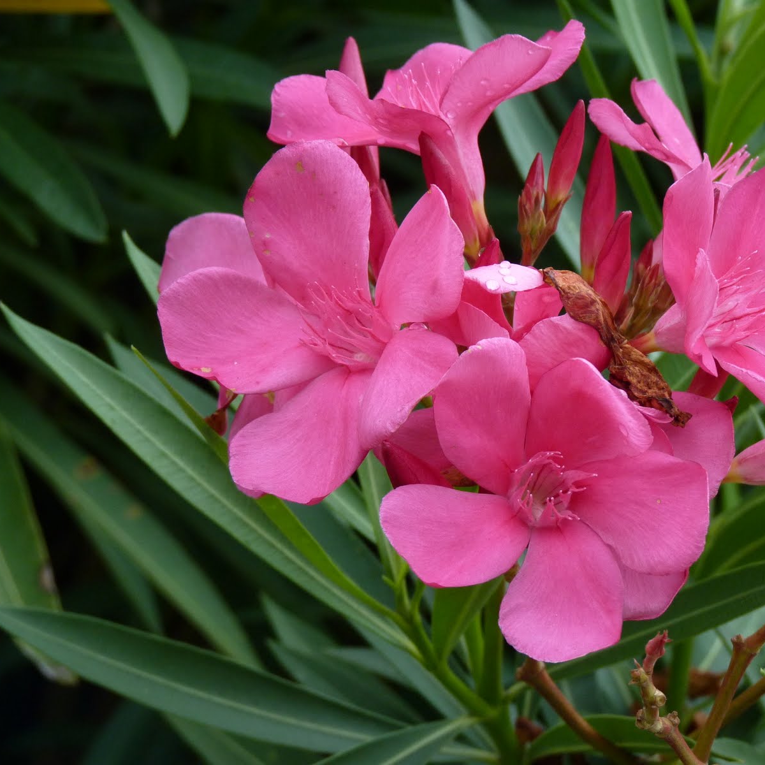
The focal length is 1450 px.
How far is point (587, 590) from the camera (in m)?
0.18
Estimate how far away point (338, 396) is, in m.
0.19
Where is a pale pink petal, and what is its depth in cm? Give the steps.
Position in the image: (236, 331)
Endpoints: (160, 297), (330, 368)
Size in the image = √((330 - 160)² + (368 - 297)²) = 184 px
Actual size ≈ 2.4 cm
Depth = focal length × actual size / size in the image = 1450 × 2.4 / 184 = 18.9 cm
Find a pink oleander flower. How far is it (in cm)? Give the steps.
Position in the image: (315, 319)
Endpoints: (290, 497), (339, 148)
Size in the image = √((339 - 290)² + (497 - 148)²) = 352 px
Actual size ≈ 4.6 cm
Depth = focal length × actual size / size in the image = 1450 × 4.6 / 352 = 18.9 cm
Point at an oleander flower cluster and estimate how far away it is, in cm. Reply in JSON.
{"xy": [531, 346], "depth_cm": 18.0}
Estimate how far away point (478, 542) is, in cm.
18.0
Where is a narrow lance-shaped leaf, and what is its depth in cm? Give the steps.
Position in the image: (196, 472)
Endpoints: (4, 307), (410, 647)
Size in the image = √((410 - 4)² + (647 - 307)²) = 530 px
Actual size ≈ 8.4 cm
Depth = focal length × actual size / size in the image = 1450 × 8.4 / 530 = 23.0 cm
